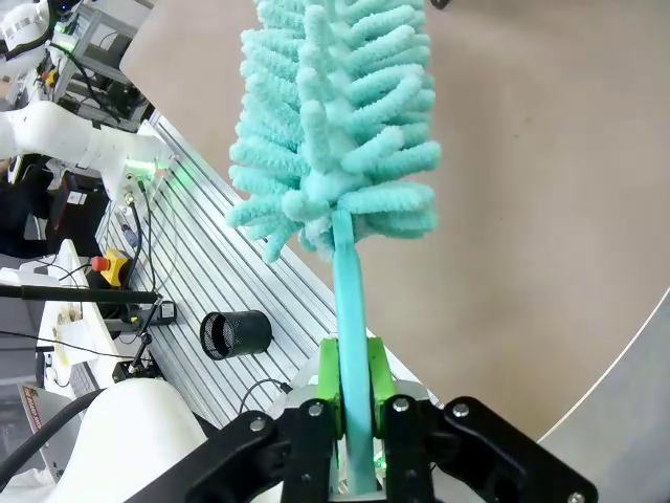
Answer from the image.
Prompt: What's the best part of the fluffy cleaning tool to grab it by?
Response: Its slim teal handle.

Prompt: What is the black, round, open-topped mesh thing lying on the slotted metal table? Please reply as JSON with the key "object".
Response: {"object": "mesh pen cup"}

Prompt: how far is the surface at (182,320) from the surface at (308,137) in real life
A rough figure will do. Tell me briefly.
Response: Somewhere around 75 centimeters.

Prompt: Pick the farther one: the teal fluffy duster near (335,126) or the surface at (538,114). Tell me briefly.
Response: It would be the surface at (538,114).

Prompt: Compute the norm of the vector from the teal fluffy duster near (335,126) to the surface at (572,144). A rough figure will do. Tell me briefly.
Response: Looks like 31 centimeters.

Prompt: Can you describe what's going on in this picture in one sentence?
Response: A robot gripper with green fingertips holds a fluffy teal duster by its handle, with a slotted metal table, a black mesh cup and a white robot arm in the background.

